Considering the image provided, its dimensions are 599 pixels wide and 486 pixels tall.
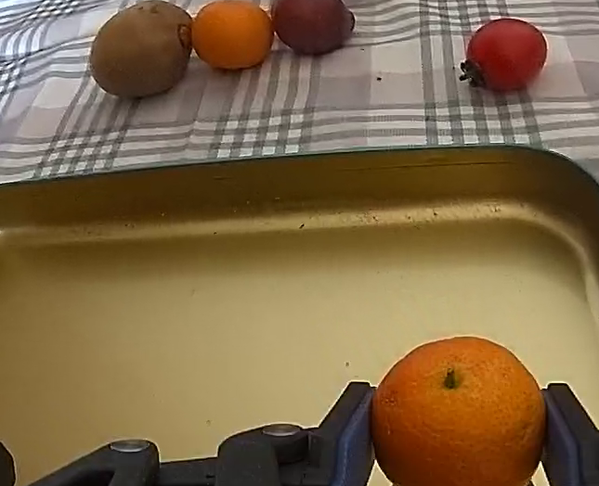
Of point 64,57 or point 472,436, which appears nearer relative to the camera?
point 472,436

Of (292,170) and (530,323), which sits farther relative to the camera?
(292,170)

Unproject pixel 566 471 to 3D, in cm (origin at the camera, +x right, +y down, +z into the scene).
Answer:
(4.0, 3.6, 9.7)

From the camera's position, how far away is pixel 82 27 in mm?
426

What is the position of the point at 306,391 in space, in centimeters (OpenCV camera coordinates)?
(0.2, 5.2, 24.0)

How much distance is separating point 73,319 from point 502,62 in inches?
8.48

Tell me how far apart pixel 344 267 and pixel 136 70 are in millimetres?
157

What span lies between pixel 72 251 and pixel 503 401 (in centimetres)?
23.6

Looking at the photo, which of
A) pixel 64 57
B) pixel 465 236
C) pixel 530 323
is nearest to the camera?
pixel 530 323

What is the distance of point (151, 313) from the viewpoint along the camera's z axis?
0.277 meters

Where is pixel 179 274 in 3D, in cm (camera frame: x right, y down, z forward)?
(-5.0, 1.3, 28.6)

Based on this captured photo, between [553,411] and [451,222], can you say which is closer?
[553,411]

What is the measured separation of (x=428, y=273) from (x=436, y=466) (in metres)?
0.149

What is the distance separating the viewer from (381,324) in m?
0.251

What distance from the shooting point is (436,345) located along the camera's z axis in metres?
0.131

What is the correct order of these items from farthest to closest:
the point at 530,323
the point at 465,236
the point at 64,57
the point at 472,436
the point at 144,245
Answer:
the point at 64,57 > the point at 144,245 > the point at 465,236 > the point at 530,323 > the point at 472,436

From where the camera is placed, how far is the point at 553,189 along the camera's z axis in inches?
10.13

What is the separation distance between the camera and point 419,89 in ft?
1.032

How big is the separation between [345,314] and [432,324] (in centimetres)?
3.3

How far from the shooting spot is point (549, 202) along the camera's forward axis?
0.261 meters

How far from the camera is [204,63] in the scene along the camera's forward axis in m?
0.354

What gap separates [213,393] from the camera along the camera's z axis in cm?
24.7

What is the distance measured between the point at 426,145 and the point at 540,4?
0.433 feet
